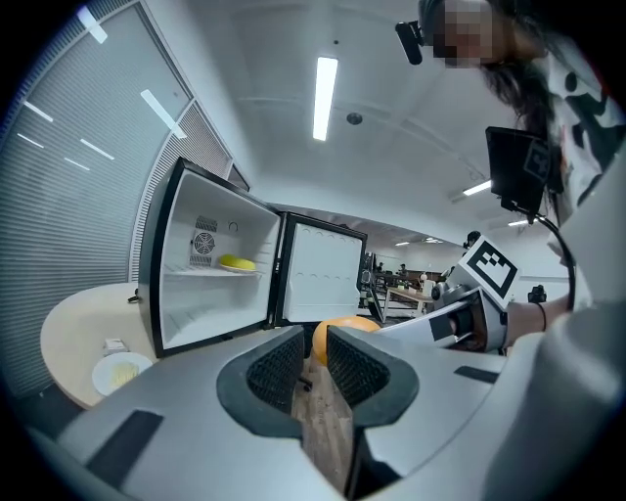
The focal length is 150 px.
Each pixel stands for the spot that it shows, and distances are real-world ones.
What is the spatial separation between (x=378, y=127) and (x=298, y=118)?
1.455 m

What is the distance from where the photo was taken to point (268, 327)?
0.535 m

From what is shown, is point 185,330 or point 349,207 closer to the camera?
point 185,330

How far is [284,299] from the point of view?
548 millimetres

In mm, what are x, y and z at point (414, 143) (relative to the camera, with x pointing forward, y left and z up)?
(2213, -1988, 2146)

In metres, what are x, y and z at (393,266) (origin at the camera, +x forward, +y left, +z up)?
(4.090, -2.376, -0.467)

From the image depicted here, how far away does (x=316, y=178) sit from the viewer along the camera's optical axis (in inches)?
115.77

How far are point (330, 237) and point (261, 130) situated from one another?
320.5cm

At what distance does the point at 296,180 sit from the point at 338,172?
923 millimetres

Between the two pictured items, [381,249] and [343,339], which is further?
[381,249]

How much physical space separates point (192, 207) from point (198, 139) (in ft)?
5.083

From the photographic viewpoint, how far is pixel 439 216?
3.146m

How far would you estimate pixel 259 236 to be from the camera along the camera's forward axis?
59.0 centimetres

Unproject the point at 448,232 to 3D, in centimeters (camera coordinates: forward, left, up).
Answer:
(318.8, -365.2, 50.9)

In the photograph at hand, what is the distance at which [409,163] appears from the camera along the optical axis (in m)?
2.749

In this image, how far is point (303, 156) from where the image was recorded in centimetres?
290.6

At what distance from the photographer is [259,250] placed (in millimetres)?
582

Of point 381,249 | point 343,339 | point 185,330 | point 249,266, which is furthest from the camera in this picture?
point 381,249

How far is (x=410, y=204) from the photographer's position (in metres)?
3.062

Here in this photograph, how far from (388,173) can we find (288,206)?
244.3cm

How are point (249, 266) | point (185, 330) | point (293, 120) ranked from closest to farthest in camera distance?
point (185, 330), point (249, 266), point (293, 120)

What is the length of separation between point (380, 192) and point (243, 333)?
3.472m
